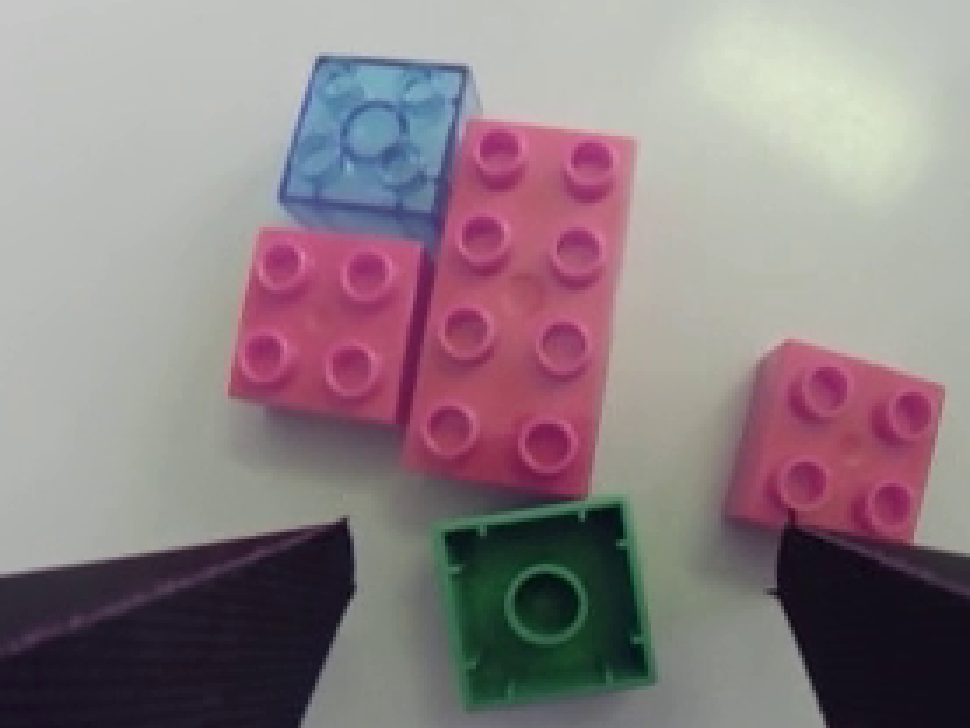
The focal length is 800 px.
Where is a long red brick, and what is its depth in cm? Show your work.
Position in the image: (523, 309)
Edges: (492, 483), (552, 127)
Size in pixels = √((552 − 492)² + (483 − 127)²) = 361 px
Real size ≈ 6.2 cm
Distance = focal length × real size ÷ size in pixels = 800 × 6.2 ÷ 361 = 13.7 cm
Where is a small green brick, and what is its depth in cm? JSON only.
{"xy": [548, 607], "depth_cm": 12.6}
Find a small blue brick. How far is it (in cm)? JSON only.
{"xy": [379, 134], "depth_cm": 14.0}
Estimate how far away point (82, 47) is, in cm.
16.7
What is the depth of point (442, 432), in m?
0.13
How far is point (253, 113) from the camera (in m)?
0.16
